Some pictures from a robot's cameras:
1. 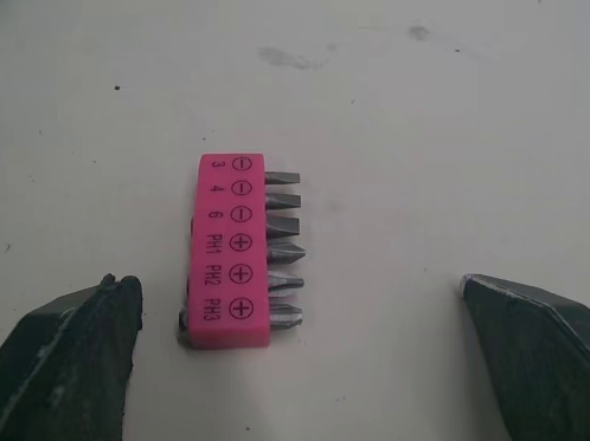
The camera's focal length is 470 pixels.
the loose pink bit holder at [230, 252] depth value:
9.5 centimetres
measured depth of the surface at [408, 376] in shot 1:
8.8 centimetres
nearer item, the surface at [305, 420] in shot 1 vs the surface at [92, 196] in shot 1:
the surface at [305, 420] in shot 1
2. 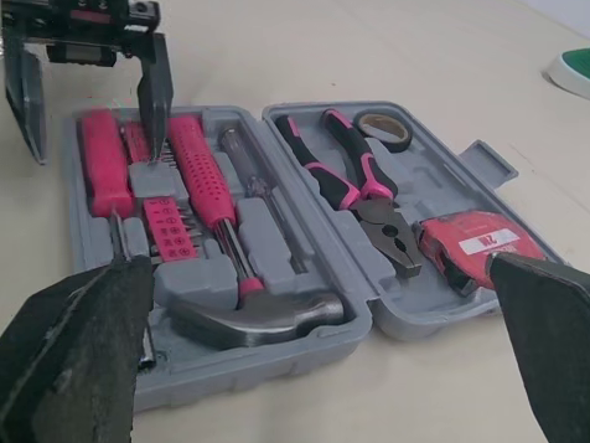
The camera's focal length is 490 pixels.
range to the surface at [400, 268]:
25.3 centimetres
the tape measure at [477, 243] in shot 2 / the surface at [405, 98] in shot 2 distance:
22.0 centimetres
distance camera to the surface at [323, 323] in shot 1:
9.4 centimetres
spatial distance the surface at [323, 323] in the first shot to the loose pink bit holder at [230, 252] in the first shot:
2.4 centimetres
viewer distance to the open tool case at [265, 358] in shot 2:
19.2 centimetres
